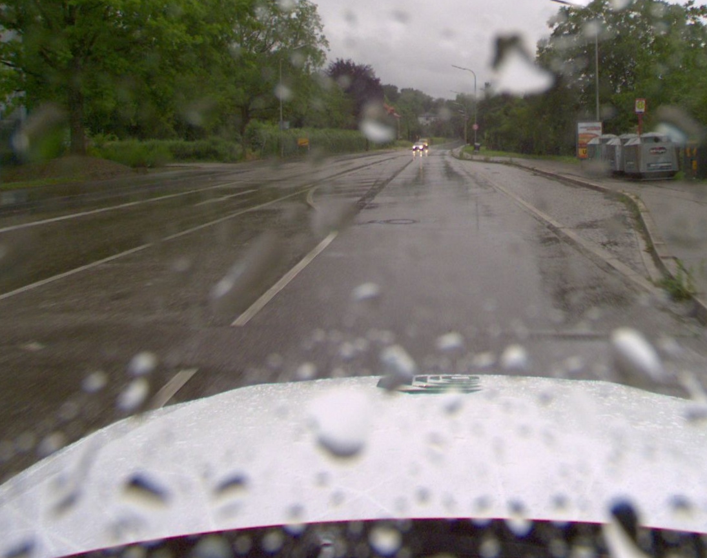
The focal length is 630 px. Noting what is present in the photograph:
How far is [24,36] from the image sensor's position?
2522 centimetres

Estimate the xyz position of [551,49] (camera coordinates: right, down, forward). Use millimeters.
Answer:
(14770, -16596, 43157)

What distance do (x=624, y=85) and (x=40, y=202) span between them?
36.3 meters

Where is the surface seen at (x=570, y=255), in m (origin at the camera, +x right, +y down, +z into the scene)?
(2.92, -0.30, 8.25)

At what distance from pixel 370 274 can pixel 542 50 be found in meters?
42.4

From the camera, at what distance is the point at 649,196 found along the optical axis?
48.8ft

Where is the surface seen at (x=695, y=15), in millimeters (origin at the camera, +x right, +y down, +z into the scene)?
(23755, -17695, 38578)

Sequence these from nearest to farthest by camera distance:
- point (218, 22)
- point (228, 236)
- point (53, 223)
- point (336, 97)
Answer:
1. point (228, 236)
2. point (53, 223)
3. point (218, 22)
4. point (336, 97)

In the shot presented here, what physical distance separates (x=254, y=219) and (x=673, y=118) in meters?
21.2

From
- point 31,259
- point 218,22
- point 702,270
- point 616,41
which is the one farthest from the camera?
point 616,41

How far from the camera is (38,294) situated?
687cm

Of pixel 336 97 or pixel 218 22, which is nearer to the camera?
pixel 218 22

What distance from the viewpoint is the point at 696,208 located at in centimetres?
1194

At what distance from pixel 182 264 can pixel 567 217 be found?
24.9 feet

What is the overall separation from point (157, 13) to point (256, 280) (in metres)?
18.9

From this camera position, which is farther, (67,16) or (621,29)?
(621,29)

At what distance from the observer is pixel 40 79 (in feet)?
84.4

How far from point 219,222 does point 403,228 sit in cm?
366

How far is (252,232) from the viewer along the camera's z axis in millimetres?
10883

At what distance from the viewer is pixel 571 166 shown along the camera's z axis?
99.8 feet

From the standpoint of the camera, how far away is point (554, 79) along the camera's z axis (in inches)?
1650

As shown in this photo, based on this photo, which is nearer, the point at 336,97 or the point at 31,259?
the point at 31,259

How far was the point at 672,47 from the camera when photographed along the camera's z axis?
29.8 meters
